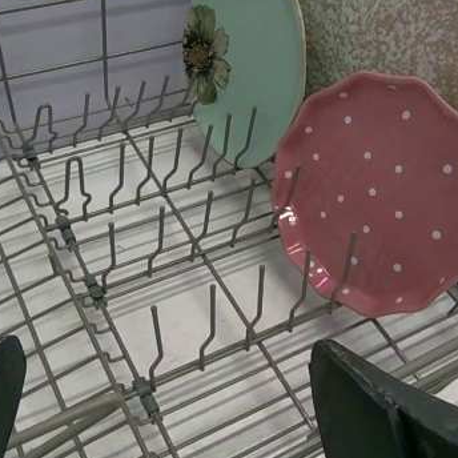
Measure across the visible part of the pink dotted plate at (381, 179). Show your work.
True size ≈ 19.1 cm
Edge pixels: (351, 76), (410, 311)
Size in the image = √((410 − 351)² + (311 − 76)²) = 242 px
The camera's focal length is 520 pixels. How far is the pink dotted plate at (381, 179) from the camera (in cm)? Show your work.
Depth = focal length × true size / size in the image = 520 × 19.1 / 242 = 41.0 cm
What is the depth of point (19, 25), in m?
0.493
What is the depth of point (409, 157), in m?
0.395
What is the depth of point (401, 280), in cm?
42.7
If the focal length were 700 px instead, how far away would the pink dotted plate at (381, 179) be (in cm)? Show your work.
Depth = focal length × true size / size in the image = 700 × 19.1 / 242 = 55.2 cm
